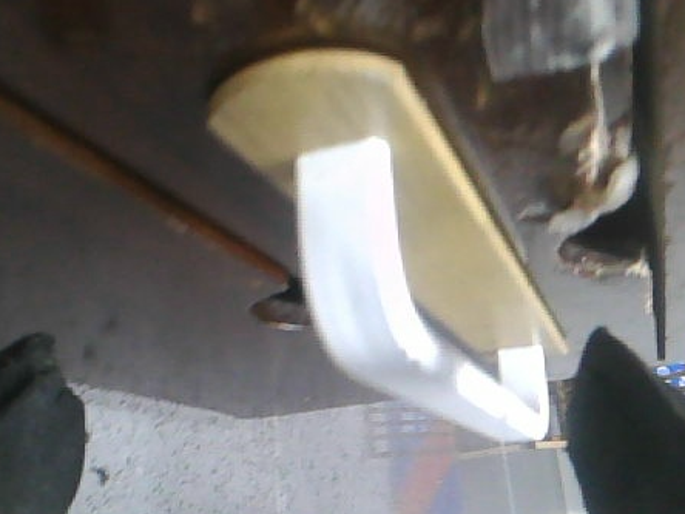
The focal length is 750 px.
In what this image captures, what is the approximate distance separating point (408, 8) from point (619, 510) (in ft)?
0.220

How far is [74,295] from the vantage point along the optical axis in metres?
0.180

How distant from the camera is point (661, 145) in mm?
131

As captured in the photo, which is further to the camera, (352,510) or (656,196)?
(352,510)

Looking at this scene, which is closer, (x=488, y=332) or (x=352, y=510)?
(x=488, y=332)

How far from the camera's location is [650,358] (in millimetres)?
300

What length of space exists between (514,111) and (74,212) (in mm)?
79

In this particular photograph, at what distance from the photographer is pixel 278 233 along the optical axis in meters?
0.155

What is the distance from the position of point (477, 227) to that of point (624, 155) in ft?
0.100

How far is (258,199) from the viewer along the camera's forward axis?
13.9 cm

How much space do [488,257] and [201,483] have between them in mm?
224

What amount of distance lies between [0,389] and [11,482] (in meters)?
0.011

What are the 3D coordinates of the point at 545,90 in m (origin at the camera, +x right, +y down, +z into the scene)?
(0.030, -0.025, 0.112)

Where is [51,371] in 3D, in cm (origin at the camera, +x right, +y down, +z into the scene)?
(-3.6, 1.4, 9.5)

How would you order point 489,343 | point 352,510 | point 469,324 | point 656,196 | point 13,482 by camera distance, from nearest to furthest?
point 13,482, point 656,196, point 469,324, point 489,343, point 352,510

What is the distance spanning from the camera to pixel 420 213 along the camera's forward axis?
142 millimetres

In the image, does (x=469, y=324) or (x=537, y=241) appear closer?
(x=537, y=241)

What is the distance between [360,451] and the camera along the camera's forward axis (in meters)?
0.533

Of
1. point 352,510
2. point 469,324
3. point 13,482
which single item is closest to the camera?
point 13,482

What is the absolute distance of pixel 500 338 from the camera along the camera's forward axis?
0.238 metres

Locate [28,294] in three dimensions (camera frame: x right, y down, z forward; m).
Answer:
(-0.073, 0.009, 0.176)

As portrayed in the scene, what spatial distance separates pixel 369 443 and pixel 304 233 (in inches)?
18.02

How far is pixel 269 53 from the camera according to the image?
99 mm
